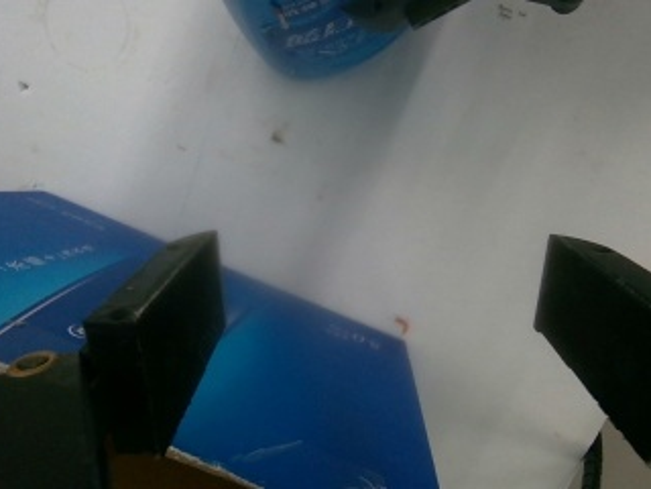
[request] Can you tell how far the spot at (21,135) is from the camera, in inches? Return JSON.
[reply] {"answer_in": 10.6}
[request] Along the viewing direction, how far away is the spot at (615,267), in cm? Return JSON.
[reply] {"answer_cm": 8.2}
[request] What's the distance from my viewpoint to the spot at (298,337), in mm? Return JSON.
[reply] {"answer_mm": 217}
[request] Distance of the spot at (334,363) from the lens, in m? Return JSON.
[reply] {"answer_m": 0.204}
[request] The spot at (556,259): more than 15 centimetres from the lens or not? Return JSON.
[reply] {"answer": false}
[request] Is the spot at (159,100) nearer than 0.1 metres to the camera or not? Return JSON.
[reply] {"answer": false}
